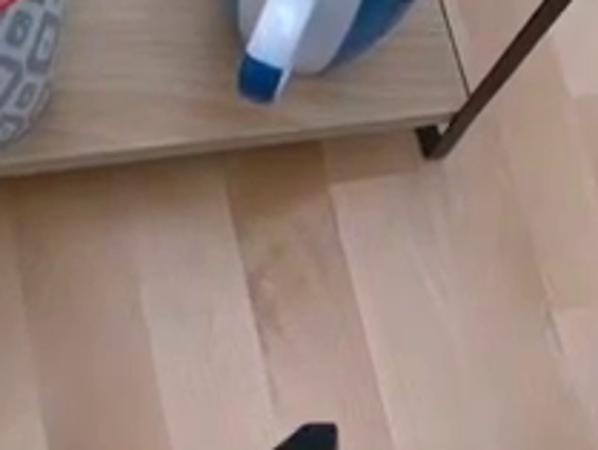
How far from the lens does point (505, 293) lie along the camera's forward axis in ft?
1.396

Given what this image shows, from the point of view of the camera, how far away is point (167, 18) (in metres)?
0.396

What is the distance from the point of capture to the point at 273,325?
15.75 inches

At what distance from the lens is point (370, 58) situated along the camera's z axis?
0.412 m

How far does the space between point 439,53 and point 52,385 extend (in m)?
0.218

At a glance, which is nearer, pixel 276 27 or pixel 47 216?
pixel 276 27

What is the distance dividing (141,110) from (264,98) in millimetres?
65

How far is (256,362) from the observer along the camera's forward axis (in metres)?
0.392

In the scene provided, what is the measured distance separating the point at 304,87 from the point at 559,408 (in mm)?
181

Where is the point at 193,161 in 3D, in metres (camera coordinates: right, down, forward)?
(-0.046, -0.027, 0.425)

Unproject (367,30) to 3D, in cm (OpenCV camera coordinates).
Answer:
(2.6, -7.2, 35.4)

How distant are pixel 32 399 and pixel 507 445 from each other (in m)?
0.199

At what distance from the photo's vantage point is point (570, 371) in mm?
416

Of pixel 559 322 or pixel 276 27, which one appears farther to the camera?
pixel 559 322

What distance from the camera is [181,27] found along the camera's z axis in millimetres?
396

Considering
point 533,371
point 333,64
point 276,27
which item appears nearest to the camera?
point 276,27

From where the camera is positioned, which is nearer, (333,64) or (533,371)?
(333,64)

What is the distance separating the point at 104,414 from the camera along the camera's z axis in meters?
0.372

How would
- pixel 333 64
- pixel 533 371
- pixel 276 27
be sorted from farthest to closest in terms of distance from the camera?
1. pixel 533 371
2. pixel 333 64
3. pixel 276 27

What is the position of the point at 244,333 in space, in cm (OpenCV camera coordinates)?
(-2.2, 4.7, 39.6)

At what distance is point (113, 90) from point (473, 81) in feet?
0.538

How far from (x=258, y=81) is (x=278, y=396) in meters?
0.135

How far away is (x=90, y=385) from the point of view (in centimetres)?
37.6
